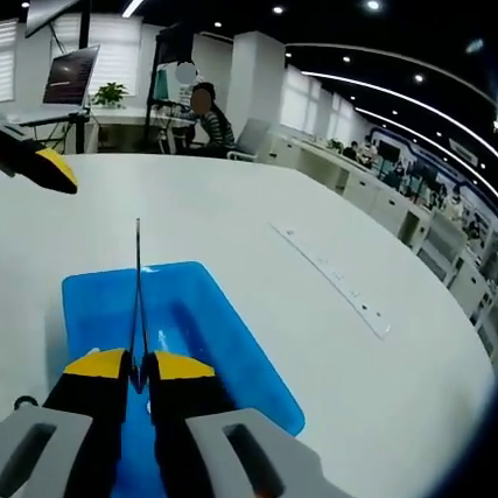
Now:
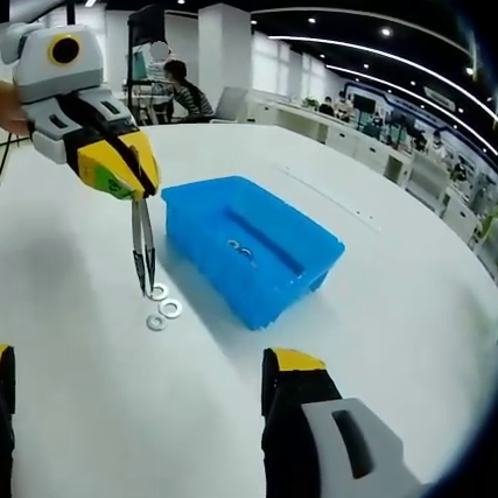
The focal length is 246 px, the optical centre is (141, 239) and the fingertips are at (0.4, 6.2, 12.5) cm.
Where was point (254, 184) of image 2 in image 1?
[211, 278]
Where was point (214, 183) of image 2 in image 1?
[157, 270]
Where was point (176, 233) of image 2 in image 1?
[70, 337]
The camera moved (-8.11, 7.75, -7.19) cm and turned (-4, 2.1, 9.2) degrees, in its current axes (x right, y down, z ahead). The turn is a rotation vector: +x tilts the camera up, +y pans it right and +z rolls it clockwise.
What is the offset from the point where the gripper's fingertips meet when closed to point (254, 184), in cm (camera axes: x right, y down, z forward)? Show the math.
Same point in image 1: (211, 278)
Lens distortion: too large to triangulate
Estimated depth ~ 27.1 cm
Right of the camera ~ 13.7 cm
Down from the camera ~ -6.7 cm
From the fingertips = (right, down, depth) - fingertips = (13.7, -6.7, 27.1) - (0.4, 6.2, 12.5) = (13.3, -12.9, 14.6) cm
Between the fingers? no
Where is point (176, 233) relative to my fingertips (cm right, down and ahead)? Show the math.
Same point in image 1: (70, 337)
Lens distortion: large, but it mostly cancels out here
With the camera's turn undone = (70, 337) rotated by (4, -2.1, -9.2) degrees = (77, 329)
Shift in x = 77 - 176 = -99 px
Pixels from centre = 77 - 141 = -64 px
Depth = (focal length * move right - pixels from centre * move ahead) / shift = (246 * (-8.11) - (-64) * (-7.19)) / (-99) = (-1995.06 - 460.16) / (-99) = -2455.22 / (-99) = 24.8 cm
Right of the camera = (x - centre x) * depth / focal length = (176 - 141) * 24.8 / 246 = 3.5 cm
Down from the camera = (y - centre y) * depth / focal length = (233 - 239) * 24.8 / 246 = -0.6 cm
From the fingertips = (right, down, depth) - fingertips = (3.5, -0.6, 24.8) - (0.4, 6.2, 12.5) = (3.1, -6.8, 12.3) cm
Between the fingers? no
